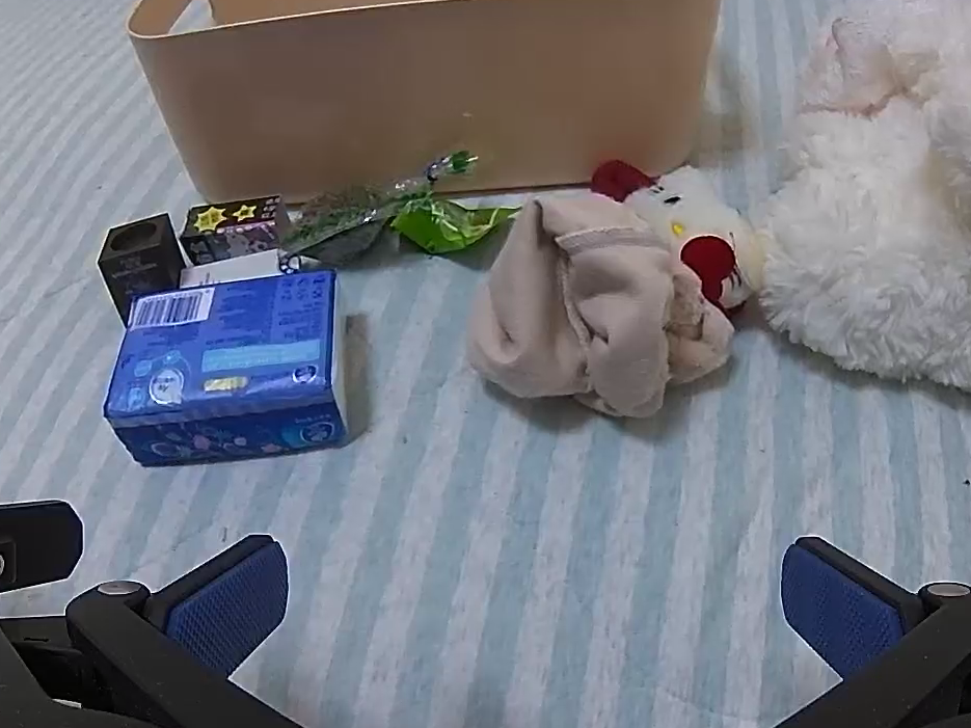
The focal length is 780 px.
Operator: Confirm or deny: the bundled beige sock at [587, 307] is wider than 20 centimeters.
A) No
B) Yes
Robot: A)
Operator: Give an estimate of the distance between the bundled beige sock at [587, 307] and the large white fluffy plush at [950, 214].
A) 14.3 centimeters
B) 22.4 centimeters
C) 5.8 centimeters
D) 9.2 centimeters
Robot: A)
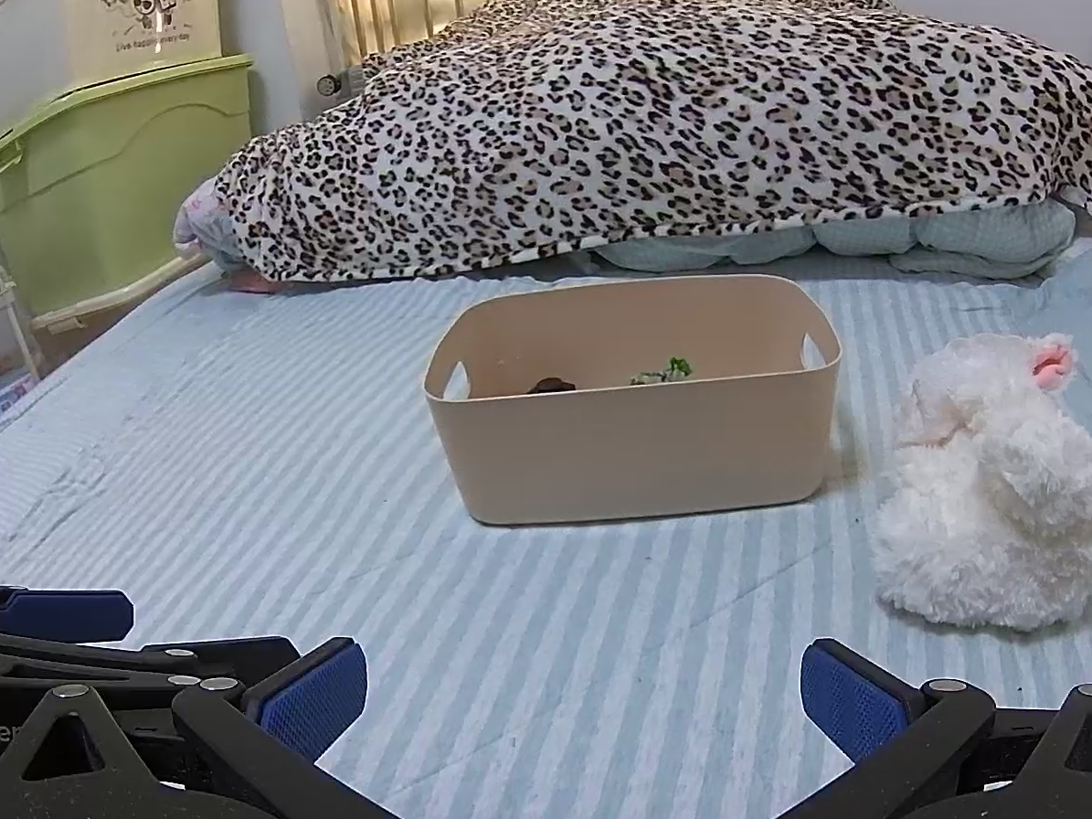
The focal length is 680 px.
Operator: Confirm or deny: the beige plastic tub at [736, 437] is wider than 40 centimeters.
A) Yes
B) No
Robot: B)
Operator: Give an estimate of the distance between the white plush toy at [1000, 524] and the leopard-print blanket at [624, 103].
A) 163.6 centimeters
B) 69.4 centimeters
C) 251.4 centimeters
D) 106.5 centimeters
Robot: B)
